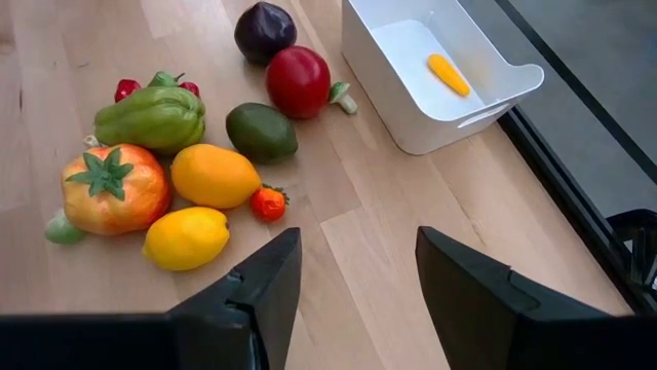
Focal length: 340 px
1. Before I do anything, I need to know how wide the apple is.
6.5 centimetres wide.
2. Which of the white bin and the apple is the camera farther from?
The white bin lies farther out.
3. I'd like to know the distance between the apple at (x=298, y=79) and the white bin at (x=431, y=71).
Best guess: 17.9 centimetres.
